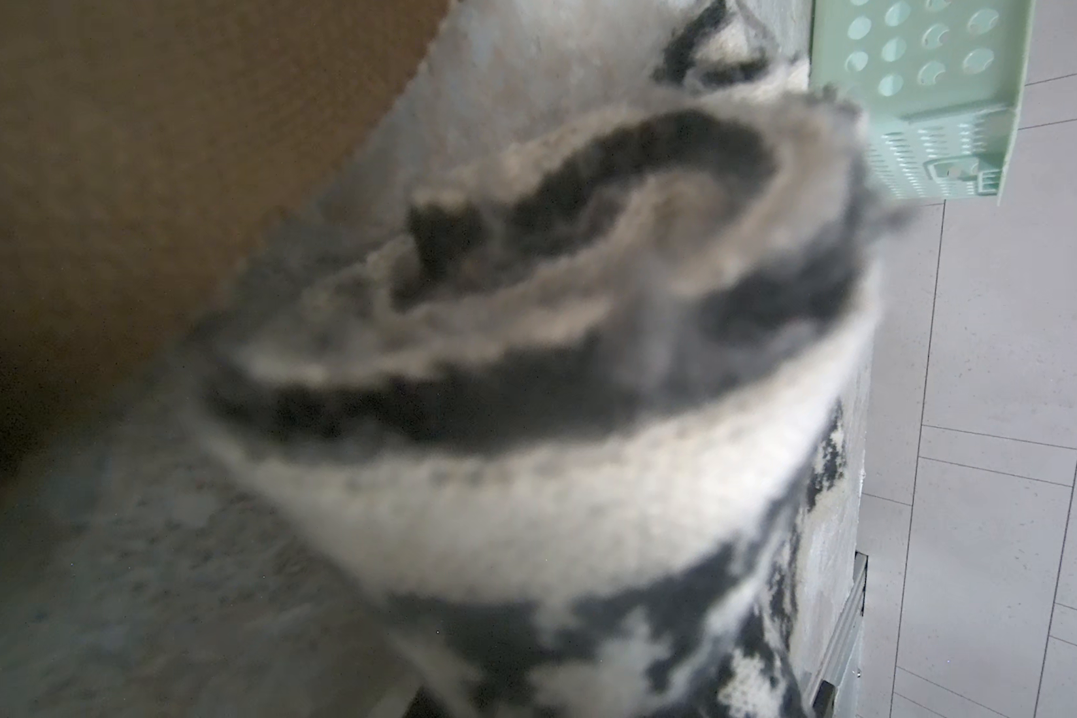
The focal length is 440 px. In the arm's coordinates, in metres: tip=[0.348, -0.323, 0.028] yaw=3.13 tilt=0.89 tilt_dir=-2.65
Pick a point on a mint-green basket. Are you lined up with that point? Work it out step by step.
Mint-green basket: at (922, 24)
Spot straight below the gripper: (517, 556)
Gap right in the image ≈ 0.199 m
Gap up in the image ≈ 0.172 m
Image right, in the arm's axes = (cos(yaw), sin(yaw)) = (cos(3.13), sin(3.13)) = (-1.000, 0.012)
Image up, in the arm's axes = (-sin(yaw), cos(yaw)) = (-0.012, -1.000)
Move = gap right × image right + gap up × image up = 0.199 × (-1.000, 0.012) + 0.172 × (-0.012, -1.000) = (-0.201, -0.170) m
Target = tip + move = (0.348, -0.323) + (-0.201, -0.170) = (0.147, -0.493) m
Length of the move = √((-0.201)² + (-0.170)²) = 0.263 m
Lined up (within 0.02 m)? 0.263 ≥ 0.02, so no
